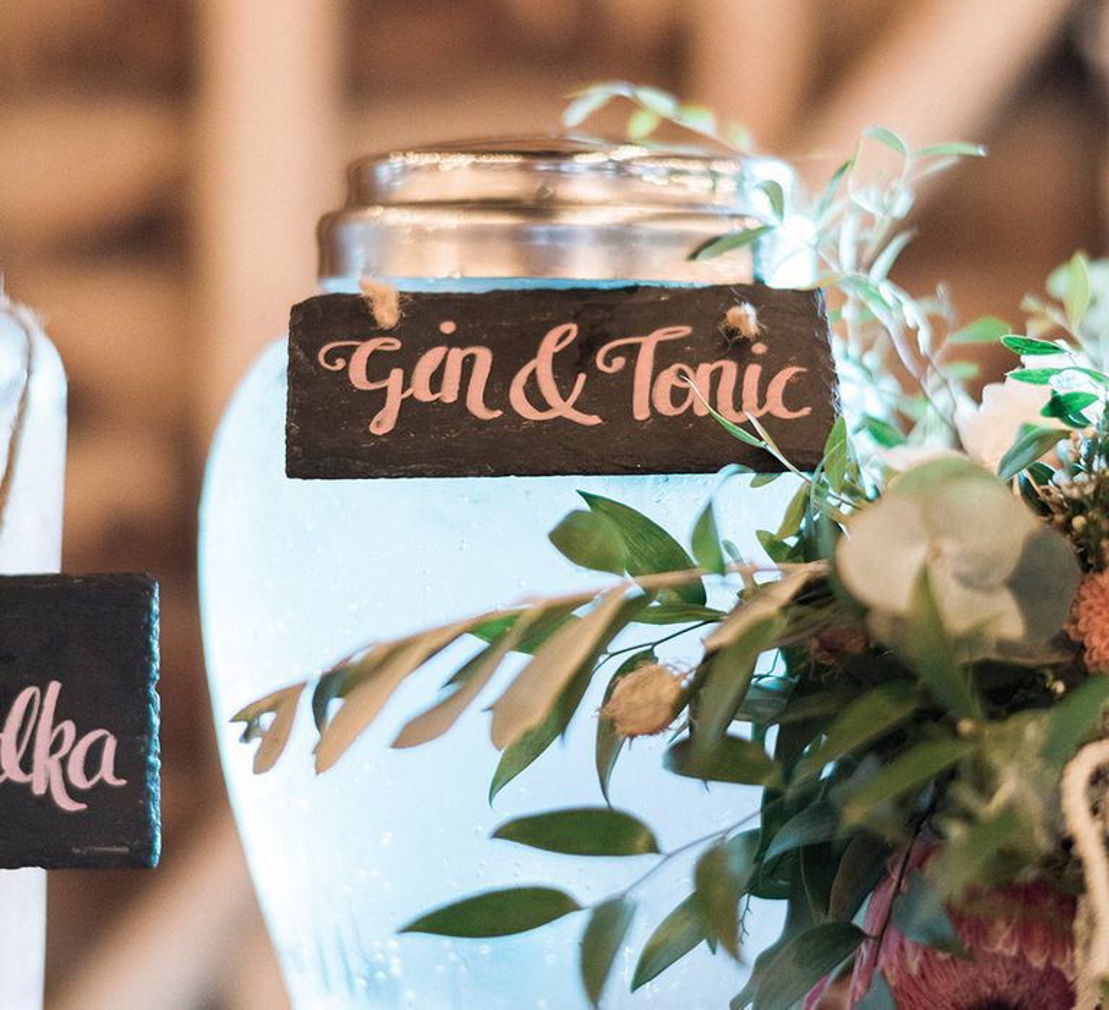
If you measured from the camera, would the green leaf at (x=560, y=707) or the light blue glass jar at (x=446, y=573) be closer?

The green leaf, I think.

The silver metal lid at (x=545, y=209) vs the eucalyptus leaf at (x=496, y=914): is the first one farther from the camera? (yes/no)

Yes

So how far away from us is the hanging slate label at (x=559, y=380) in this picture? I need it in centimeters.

I'd estimate 58.3 cm.

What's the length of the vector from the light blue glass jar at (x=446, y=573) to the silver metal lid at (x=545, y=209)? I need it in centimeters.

10.6 cm

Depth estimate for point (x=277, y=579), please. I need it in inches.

About 23.7 in.

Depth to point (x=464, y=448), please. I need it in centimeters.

Approximately 57.3 cm.

